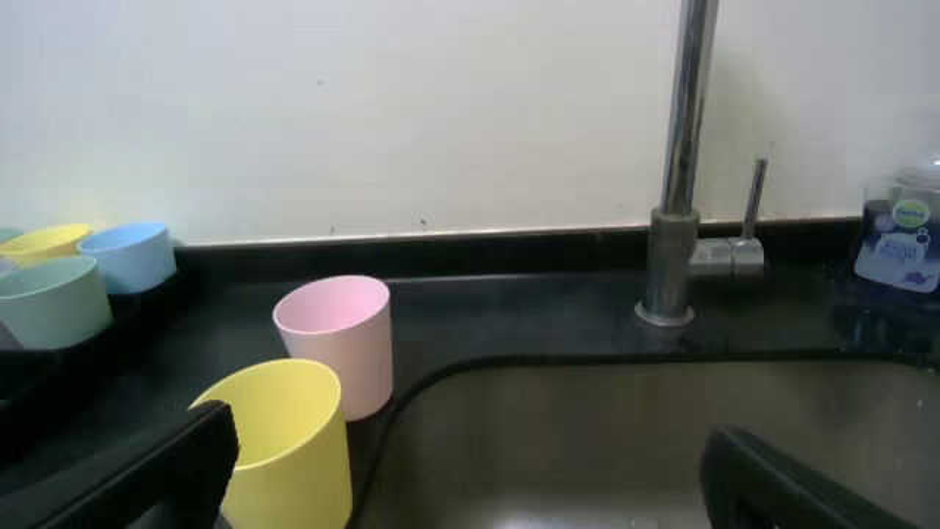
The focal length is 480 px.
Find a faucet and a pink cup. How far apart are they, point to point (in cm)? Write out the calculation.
Faucet: pixel (683, 256), depth ~ 39.7 cm
Pink cup: pixel (331, 315), depth ~ 34.9 cm
Gap across the image ~ 28.1 cm
Depth gap = 39.7 - 34.9 = 4.8 cm
Distance = sqrt(gap across the image**2 + depth gap**2) = sqrt(28.1**2 + 4.8**2) = 28.5 cm
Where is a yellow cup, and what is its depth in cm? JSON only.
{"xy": [288, 491], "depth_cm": 20.8}
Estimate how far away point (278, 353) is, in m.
0.42
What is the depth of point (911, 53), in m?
0.42
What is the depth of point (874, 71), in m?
0.43
